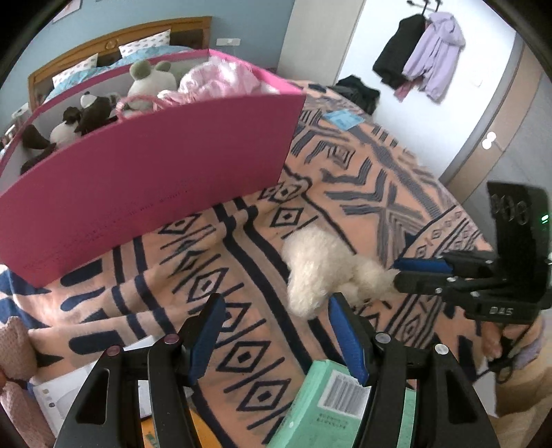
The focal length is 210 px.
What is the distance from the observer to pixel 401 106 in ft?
3.504

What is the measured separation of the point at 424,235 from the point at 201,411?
318 mm

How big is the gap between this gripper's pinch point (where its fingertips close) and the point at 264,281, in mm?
38

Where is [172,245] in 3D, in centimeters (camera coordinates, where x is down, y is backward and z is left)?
(0.2, -16.2, 8.8)

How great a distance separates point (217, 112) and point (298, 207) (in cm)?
12.8

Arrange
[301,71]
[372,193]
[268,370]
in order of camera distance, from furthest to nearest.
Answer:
[301,71]
[372,193]
[268,370]

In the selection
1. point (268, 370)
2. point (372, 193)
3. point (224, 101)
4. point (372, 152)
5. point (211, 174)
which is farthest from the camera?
point (372, 152)

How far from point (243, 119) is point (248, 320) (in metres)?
0.144

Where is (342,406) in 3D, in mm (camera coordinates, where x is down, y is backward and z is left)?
(103, -100, -41)

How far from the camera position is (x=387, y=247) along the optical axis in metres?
0.216

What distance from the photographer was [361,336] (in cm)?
7.6

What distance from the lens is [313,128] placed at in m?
0.316

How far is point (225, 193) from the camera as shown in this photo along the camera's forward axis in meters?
0.187

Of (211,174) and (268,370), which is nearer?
(268,370)

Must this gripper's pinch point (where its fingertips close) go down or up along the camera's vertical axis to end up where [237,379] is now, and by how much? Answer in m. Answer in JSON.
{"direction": "down", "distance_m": 0.059}

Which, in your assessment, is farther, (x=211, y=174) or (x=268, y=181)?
(x=268, y=181)

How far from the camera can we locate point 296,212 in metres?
0.212

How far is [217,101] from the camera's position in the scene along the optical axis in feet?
0.347

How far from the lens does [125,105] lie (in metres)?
0.181

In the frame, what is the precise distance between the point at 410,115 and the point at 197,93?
1.531 metres

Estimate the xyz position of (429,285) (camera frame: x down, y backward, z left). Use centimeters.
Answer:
(3.2, -13.0, -11.5)

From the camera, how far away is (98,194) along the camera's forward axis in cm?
10.0

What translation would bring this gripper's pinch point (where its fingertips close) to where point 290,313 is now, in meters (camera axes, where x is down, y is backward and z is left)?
(0.019, -0.027, -0.011)

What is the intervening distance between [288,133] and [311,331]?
16.4 cm

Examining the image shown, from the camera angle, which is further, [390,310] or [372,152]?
[372,152]

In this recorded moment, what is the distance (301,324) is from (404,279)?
0.291 feet

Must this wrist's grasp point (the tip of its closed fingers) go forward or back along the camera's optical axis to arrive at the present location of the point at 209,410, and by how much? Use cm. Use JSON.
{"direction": "back", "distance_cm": 2.5}
